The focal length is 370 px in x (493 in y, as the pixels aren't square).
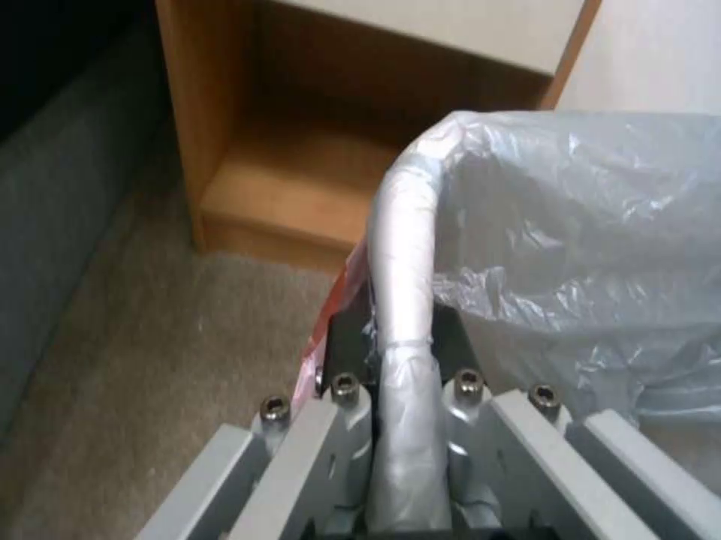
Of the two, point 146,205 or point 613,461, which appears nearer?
point 613,461

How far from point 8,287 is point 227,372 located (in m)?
0.224

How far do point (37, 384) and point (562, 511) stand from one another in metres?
0.515

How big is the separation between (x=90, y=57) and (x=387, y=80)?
1.414ft

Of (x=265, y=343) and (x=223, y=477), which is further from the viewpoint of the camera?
(x=265, y=343)

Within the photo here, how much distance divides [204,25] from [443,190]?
39.9cm

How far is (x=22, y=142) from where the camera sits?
1.178 feet

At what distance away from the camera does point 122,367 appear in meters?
0.424

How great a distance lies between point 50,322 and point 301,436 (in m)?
0.491

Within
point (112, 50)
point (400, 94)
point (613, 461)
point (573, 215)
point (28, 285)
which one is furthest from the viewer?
point (400, 94)

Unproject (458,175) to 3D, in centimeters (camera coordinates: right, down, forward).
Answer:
(3.8, -2.9, 14.3)

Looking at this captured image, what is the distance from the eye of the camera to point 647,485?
0.069 metres

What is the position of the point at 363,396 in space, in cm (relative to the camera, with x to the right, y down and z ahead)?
(0.1, 2.5, 9.9)

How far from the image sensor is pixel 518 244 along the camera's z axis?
0.527ft

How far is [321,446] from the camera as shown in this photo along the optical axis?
3.13 inches

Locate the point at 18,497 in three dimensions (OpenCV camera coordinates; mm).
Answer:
(-326, 159, 345)

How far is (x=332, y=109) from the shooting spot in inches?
25.46

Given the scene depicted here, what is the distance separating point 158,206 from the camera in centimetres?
55.2

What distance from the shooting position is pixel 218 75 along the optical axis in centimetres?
47.3

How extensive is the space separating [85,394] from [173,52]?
29.6 cm

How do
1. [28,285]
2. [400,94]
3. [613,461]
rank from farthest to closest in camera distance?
[400,94]
[28,285]
[613,461]

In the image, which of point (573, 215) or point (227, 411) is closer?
point (573, 215)

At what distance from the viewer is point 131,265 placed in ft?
1.616
